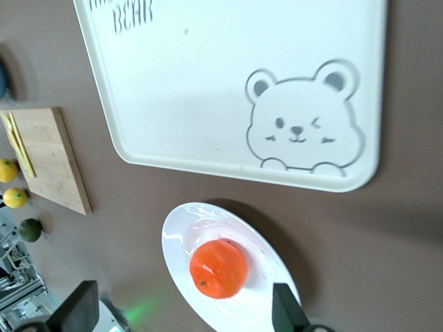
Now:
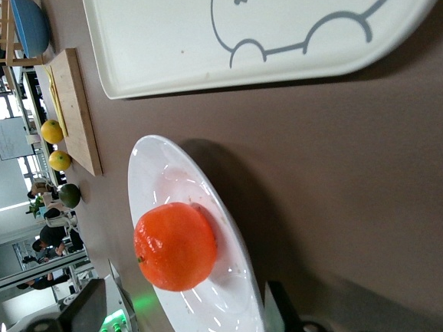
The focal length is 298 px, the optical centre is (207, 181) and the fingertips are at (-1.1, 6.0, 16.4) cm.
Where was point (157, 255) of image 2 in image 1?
[218, 278]
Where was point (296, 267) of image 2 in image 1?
[305, 270]
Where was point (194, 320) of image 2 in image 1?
[224, 315]
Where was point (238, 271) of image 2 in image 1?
[264, 277]
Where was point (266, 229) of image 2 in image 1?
[284, 252]
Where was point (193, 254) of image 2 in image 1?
[238, 274]
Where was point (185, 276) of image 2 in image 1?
[233, 288]
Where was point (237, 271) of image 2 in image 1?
[263, 277]
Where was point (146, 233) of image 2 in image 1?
[207, 265]
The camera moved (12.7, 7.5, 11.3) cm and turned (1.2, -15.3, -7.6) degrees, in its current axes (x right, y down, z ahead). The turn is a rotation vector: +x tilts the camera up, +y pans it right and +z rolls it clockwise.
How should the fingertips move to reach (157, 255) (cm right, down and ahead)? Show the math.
Same point in image 1: (218, 278)
Lens distortion: small
Without the rotation = (218, 278) rotated by (-1.2, 15.3, 7.6) degrees = (286, 295)
Disparity in x = 286 - 157 = 129 px
Pixels from centre = 286 - 207 = 79 px
Depth = (focal length * move right - pixels from centre * move ahead) / disparity = (298 * 12.7 - 79 * 11.3) / 129 = (3784.6 - 892.7) / 129 = 2891.9 / 129 = 22.4 cm
Right of the camera = (x - centre x) * depth / focal length = (157 - 207) * 22.4 / 298 = -3.8 cm
Down from the camera = (y - centre y) * depth / focal length = (255 - 181) * 22.4 / 298 = 5.6 cm
Offset = (right, down, depth) - fingertips = (-3.8, 5.6, 22.4) - (-1.1, 6.0, 16.4) = (-2.7, -0.4, 6.0) cm
Between the fingers? no
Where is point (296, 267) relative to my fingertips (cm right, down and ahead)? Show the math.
Same point in image 1: (305, 270)
Lens distortion: small
Without the rotation = (305, 270) rotated by (-1.2, 15.3, 7.6) degrees = (389, 309)
Disparity in x = 389 - 296 = 93 px
Pixels from centre = 389 - 207 = 182 px
Depth = (focal length * move right - pixels from centre * move ahead) / disparity = (298 * 12.7 - 182 * 11.3) / 93 = (3784.6 - 2056.6) / 93 = 1728 / 93 = 18.6 cm
Right of the camera = (x - centre x) * depth / focal length = (296 - 207) * 18.6 / 298 = 5.6 cm
Down from the camera = (y - centre y) * depth / focal length = (267 - 181) * 18.6 / 298 = 5.4 cm
Offset = (right, down, depth) - fingertips = (5.6, 5.4, 18.6) - (-1.1, 6.0, 16.4) = (6.7, -0.6, 2.2) cm
Between the fingers? no
